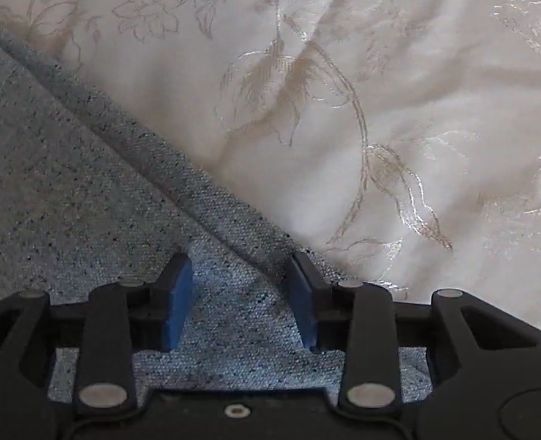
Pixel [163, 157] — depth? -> 15.7 cm
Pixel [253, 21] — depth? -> 19.9 cm
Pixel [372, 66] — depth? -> 19.2 cm
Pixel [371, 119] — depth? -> 18.5 cm
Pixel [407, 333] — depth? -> 9.4 cm
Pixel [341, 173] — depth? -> 17.7 cm
